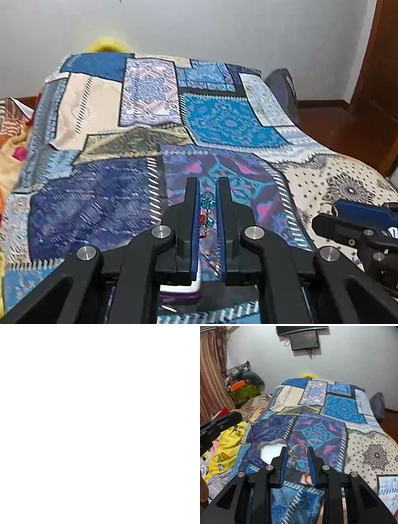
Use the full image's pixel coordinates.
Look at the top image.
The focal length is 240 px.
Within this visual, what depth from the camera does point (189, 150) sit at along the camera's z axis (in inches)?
17.10

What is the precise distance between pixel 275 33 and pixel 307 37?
0.301 meters

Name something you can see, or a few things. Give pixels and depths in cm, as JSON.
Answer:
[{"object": "box", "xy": [183, 292], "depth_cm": 21.9}]

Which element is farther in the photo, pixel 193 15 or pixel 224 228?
pixel 193 15

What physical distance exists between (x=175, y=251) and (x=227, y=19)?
1557 mm

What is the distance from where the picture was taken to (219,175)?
38.4 centimetres

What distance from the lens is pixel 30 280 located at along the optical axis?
0.798 ft

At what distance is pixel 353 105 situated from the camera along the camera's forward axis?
190.9 centimetres

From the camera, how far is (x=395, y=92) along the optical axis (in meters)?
1.405

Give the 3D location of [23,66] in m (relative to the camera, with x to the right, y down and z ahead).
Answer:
(-1.143, -0.554, 1.164)

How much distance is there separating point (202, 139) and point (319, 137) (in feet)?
4.585

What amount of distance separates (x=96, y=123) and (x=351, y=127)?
200.0 centimetres

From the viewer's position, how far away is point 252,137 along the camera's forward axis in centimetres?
61.4

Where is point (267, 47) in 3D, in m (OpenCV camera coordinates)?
(0.479, -0.786, 1.512)

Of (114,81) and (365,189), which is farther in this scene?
(114,81)

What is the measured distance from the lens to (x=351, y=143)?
1.611 meters

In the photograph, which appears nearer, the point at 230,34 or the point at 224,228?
the point at 224,228

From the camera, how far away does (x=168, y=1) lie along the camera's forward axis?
1.177 m
